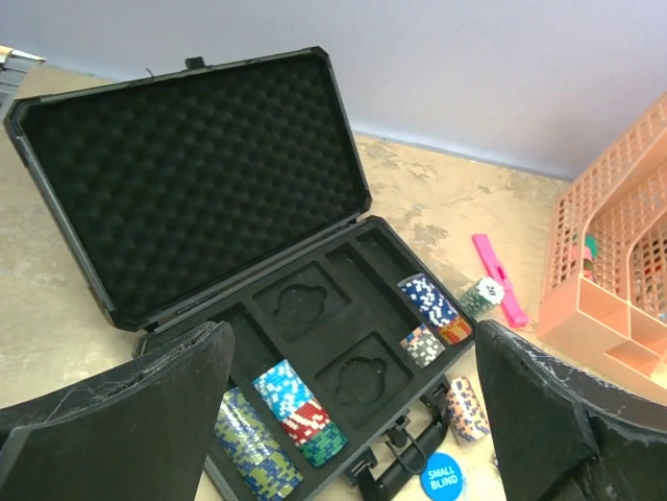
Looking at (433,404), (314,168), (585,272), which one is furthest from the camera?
(585,272)

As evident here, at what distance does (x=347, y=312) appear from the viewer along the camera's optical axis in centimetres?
49.7

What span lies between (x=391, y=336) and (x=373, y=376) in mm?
47

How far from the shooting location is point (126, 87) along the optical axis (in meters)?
0.419

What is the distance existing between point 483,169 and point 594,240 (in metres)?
0.232

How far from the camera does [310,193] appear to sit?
22.00 inches

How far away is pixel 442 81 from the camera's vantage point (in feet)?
2.338

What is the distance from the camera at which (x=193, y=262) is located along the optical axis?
47.3cm

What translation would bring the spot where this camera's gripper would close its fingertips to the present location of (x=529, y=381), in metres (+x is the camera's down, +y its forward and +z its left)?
(0.002, -0.054, -0.036)

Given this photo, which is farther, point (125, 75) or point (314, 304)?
point (125, 75)

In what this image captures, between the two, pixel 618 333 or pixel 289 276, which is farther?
pixel 618 333

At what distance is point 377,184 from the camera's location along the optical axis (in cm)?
70.6

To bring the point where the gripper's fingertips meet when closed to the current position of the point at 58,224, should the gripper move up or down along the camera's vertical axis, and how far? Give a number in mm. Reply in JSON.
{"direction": "up", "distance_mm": 48}

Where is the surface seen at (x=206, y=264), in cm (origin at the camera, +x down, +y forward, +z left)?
(1.5, 48.1, 13.1)

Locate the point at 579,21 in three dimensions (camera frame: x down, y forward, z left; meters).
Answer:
(-0.342, 0.634, -0.368)

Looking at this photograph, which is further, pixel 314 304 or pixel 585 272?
pixel 585 272

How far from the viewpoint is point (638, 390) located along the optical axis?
1.986 feet

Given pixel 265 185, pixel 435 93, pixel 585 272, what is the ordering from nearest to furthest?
pixel 265 185, pixel 585 272, pixel 435 93

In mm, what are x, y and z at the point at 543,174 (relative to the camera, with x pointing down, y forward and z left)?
(-153, 868, -424)

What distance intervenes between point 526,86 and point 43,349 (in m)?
0.755

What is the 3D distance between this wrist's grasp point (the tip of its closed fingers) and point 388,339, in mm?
356

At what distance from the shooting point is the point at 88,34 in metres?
0.641

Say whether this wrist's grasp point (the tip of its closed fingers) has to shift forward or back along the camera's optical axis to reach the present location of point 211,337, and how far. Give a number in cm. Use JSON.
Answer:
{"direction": "back", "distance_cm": 1.8}

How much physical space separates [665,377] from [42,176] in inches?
31.83

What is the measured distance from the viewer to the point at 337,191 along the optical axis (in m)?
0.583

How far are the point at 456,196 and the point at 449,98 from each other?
16.5cm

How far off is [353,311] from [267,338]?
10.0 centimetres
